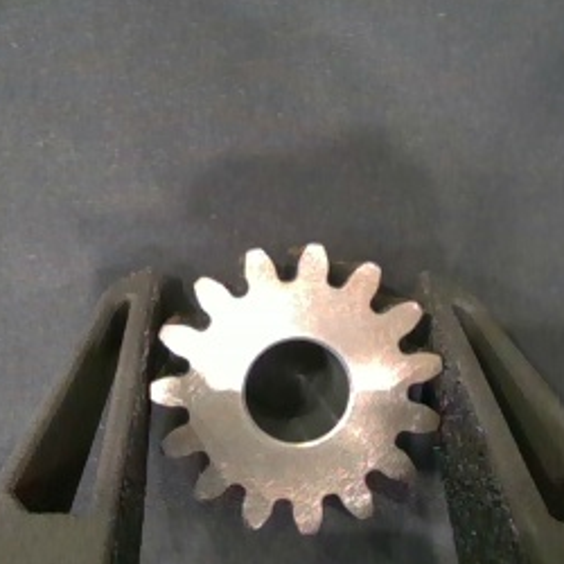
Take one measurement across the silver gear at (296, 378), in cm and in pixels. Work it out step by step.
True size ≈ 3.9 cm
Edge pixels: (291, 505), (301, 255)
Size in the image = √((301 - 291)² + (505 - 255)²) = 250 px
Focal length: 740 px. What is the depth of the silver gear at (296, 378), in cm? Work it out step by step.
Distance from the camera = focal length · true size / size in the image = 740 · 3.9 / 250 = 11.5 cm
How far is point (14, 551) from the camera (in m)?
0.072
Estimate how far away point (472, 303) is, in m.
0.114
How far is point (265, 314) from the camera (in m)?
0.113
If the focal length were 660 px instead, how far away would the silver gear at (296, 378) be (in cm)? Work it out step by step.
Distance from the camera = focal length · true size / size in the image = 660 · 3.9 / 250 = 10.3 cm
